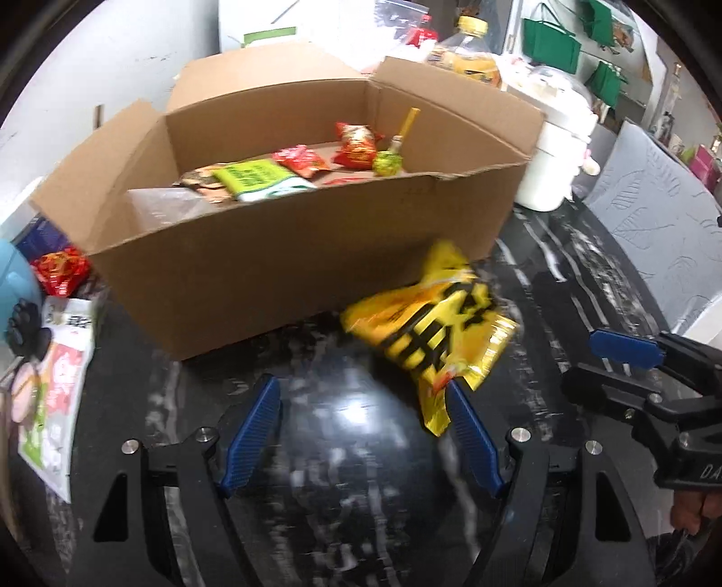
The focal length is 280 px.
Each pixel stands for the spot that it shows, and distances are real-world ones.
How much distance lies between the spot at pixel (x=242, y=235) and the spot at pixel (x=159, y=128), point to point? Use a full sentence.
A string stretched from the spot at pixel (x=242, y=235) to the spot at pixel (x=159, y=128) would measure 21.8 cm.
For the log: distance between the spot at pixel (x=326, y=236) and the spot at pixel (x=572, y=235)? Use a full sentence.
The Euclidean distance from the spot at pixel (x=326, y=236) to the spot at pixel (x=572, y=235) measures 29.8 cm.
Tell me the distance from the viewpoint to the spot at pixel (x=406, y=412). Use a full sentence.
The camera sees the spot at pixel (x=406, y=412) at a depth of 13.0 cm.
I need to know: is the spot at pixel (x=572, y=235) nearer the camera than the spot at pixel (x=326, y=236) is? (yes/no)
No
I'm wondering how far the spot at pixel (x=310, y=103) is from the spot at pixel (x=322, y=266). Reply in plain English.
Straight-line distance, the spot at pixel (x=322, y=266) to the spot at pixel (x=310, y=103): 24.7 cm.
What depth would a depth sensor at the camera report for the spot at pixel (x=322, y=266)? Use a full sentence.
Measured from the camera, the spot at pixel (x=322, y=266) is 12.2 cm away.
